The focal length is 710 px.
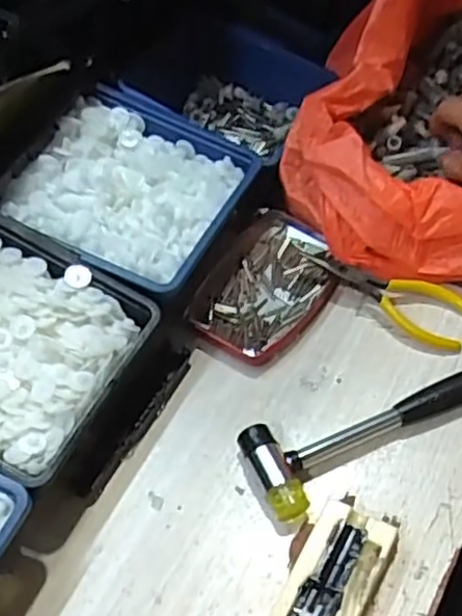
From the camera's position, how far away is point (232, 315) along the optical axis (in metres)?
0.51

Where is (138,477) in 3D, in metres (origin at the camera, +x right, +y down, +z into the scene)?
(-0.059, 0.107, 0.440)

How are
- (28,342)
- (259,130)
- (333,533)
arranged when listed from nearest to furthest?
(333,533), (28,342), (259,130)

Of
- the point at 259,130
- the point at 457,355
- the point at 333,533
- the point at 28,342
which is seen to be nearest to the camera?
the point at 333,533

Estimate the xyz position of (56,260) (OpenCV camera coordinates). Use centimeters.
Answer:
(-11.1, -2.8, 46.8)

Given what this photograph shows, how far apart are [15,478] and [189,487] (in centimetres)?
10.5

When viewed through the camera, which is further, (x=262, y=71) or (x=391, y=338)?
(x=262, y=71)

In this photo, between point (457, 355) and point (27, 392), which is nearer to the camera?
point (27, 392)

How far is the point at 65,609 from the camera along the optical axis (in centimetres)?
39.6

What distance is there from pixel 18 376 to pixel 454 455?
0.28 m

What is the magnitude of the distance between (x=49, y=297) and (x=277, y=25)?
30.7cm

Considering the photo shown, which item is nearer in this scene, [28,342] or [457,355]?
[28,342]

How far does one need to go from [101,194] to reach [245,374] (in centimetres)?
15.8

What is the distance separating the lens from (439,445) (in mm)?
445

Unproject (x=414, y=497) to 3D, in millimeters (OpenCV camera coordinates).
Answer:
(115, 118, 426)

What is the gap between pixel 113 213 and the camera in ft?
1.67

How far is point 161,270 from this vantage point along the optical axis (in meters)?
0.48

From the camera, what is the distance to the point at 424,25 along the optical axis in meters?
0.57

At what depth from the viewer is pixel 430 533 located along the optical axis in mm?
410

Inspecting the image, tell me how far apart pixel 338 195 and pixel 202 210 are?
0.10 meters

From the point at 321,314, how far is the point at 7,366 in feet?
0.71

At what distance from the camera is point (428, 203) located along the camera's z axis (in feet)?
1.60

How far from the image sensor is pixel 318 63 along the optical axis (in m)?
0.60
